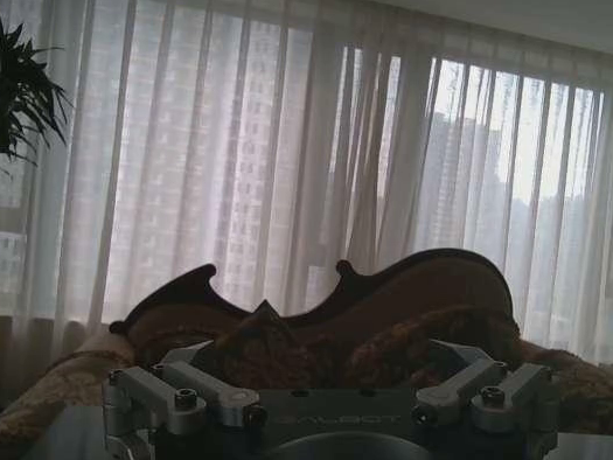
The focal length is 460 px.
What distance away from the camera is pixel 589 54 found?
9.150ft

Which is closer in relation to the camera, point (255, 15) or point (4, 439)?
point (4, 439)

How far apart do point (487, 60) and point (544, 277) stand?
4.333ft

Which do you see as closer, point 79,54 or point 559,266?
point 79,54

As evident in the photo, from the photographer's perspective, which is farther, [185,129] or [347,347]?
[185,129]

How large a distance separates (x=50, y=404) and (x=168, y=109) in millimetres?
1663

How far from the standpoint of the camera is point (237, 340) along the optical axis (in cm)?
149.4

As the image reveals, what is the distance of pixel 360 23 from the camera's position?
251.1 cm

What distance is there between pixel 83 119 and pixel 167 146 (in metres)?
0.419

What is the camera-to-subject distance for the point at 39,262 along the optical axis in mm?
2206

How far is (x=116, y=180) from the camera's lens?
89.12 inches

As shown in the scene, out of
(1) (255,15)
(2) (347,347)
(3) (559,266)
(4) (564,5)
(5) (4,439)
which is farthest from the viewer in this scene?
(3) (559,266)

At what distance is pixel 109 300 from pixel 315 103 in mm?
1476

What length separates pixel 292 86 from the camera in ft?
7.997

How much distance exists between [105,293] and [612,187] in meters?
3.018

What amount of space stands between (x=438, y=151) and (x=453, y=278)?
0.990 metres

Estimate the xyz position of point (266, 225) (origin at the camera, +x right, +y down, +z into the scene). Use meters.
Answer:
(-0.210, -0.024, 2.418)

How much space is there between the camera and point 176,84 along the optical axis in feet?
7.613

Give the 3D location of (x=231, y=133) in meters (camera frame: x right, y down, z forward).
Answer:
(-0.387, -0.500, 2.377)

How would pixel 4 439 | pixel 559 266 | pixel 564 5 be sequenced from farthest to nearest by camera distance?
pixel 559 266
pixel 564 5
pixel 4 439

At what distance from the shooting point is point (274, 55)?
2.416 meters

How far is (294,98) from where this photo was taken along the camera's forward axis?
2.441m

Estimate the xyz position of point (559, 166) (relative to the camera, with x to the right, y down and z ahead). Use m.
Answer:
(1.516, -0.382, 2.763)
